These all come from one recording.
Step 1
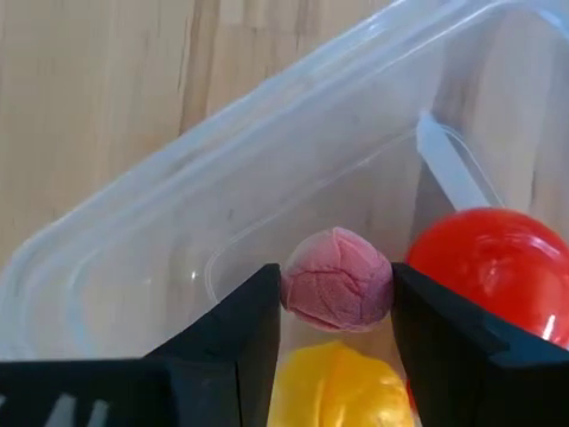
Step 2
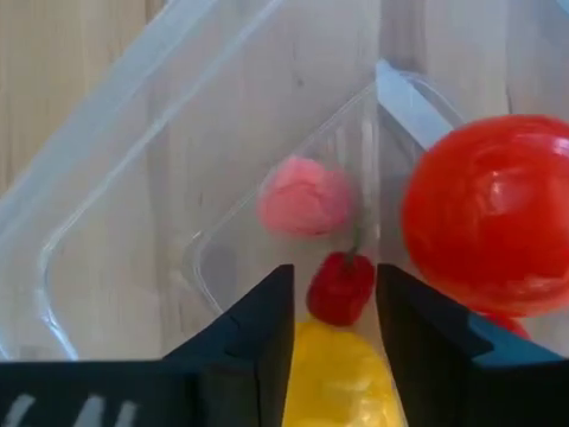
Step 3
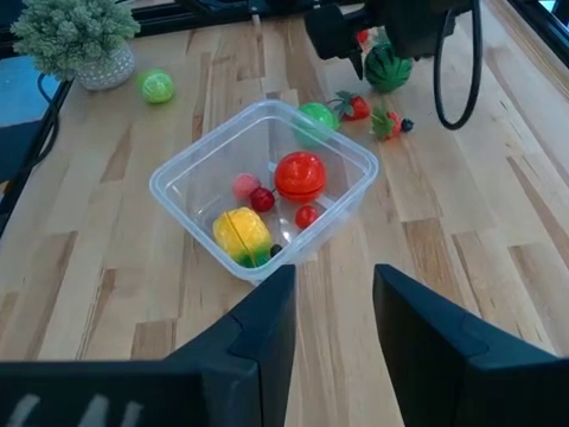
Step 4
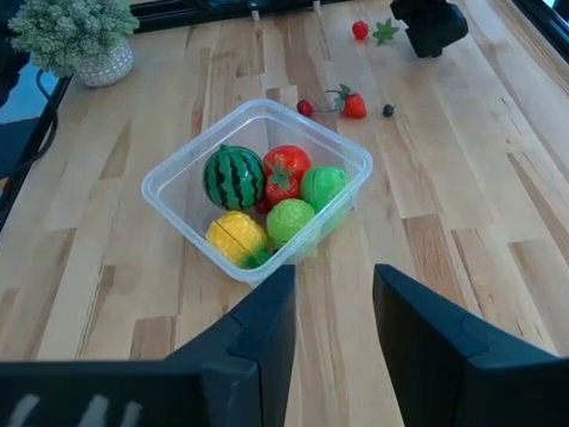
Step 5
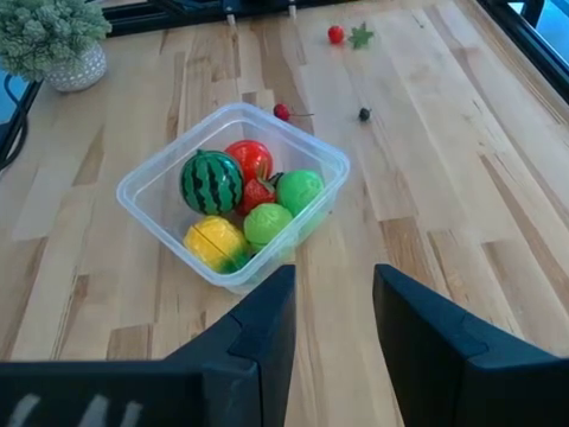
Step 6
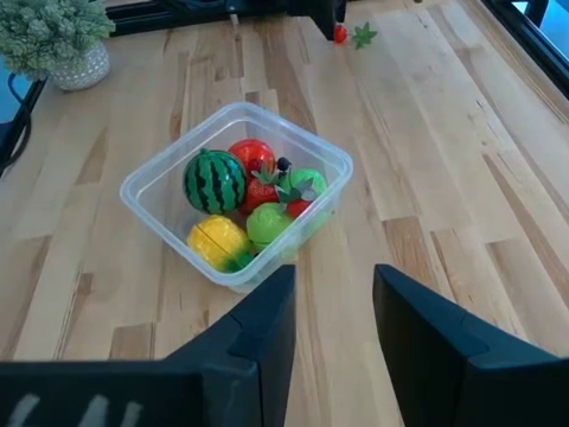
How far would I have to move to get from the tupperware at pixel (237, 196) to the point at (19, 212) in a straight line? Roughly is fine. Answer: Roughly 283 mm.
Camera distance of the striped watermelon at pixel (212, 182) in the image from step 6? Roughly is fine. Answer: That's 372 mm.
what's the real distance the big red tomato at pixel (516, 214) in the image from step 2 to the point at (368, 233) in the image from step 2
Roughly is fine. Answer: Estimated: 54 mm.
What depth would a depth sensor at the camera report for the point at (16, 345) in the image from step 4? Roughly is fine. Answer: 375 mm, roughly.
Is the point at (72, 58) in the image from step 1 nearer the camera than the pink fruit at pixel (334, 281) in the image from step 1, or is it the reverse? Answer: Should be the pink fruit at pixel (334, 281) in the image from step 1.
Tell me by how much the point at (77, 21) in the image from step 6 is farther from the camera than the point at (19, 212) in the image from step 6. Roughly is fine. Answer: About 80 mm further away.
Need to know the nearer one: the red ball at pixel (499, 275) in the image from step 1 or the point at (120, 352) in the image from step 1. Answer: The closer one is the red ball at pixel (499, 275) in the image from step 1.
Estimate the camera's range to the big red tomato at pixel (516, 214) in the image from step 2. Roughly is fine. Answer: I'd say 88 mm.
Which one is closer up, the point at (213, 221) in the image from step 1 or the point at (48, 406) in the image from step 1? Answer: The nearer one is the point at (48, 406) in the image from step 1.
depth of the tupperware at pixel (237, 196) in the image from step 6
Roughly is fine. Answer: That's 381 mm.
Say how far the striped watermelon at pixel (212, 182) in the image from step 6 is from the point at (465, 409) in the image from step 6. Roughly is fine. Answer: approx 334 mm
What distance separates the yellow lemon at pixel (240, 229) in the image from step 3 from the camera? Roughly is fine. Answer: About 360 mm from the camera.
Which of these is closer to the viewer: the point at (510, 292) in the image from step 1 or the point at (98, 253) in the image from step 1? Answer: Should be the point at (510, 292) in the image from step 1.
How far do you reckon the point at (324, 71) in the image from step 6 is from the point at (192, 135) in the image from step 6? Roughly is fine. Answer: They're about 259 mm apart.
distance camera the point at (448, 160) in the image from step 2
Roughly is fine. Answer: 99 mm from the camera.
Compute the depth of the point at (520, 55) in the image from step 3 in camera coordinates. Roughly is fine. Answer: That's 513 mm.
